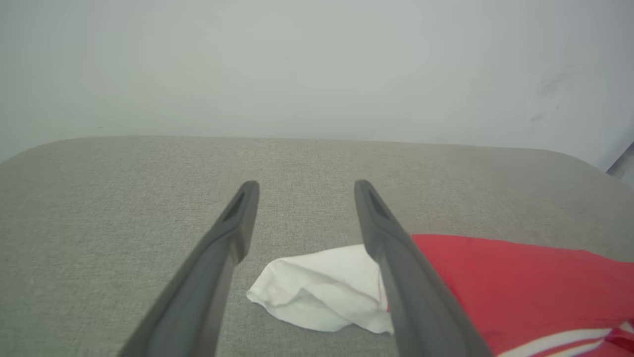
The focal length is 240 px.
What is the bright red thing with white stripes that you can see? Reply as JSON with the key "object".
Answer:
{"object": "piece of fabric, probably clothing"}
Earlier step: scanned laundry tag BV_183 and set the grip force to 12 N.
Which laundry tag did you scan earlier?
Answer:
Tag BV_183
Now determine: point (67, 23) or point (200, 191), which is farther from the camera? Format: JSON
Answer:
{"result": "point (67, 23)"}
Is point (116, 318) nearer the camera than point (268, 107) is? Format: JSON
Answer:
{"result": true}
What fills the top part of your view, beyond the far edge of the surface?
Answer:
It is a plain, pale wall.
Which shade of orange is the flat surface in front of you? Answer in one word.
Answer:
Grey
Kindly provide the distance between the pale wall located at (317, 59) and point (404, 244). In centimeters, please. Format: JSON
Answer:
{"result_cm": 50.1}
